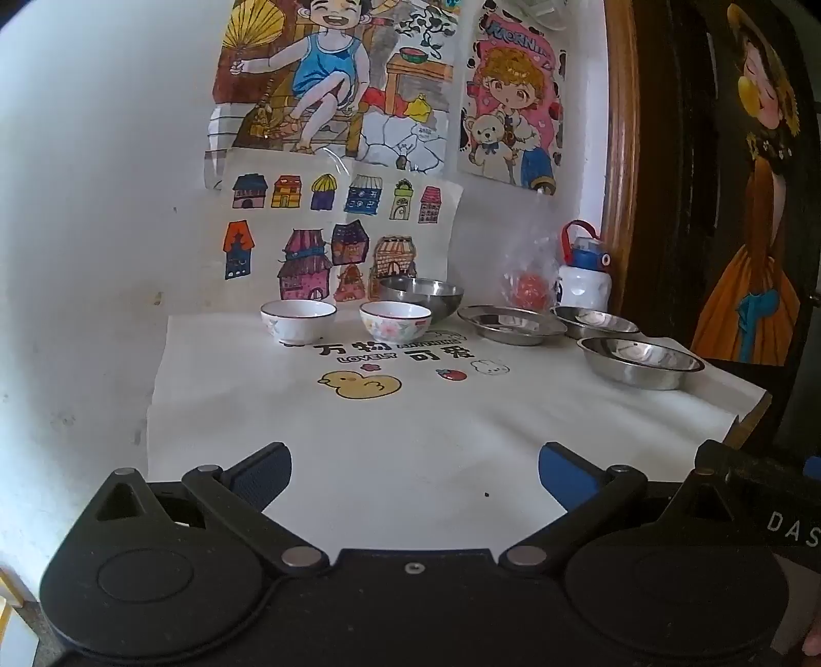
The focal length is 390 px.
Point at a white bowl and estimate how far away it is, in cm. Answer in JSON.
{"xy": [389, 320], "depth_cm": 42.3}
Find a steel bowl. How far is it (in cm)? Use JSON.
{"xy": [611, 364], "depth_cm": 38.0}
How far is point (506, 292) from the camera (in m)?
0.707
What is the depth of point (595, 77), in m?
0.630
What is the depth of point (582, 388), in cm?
37.2
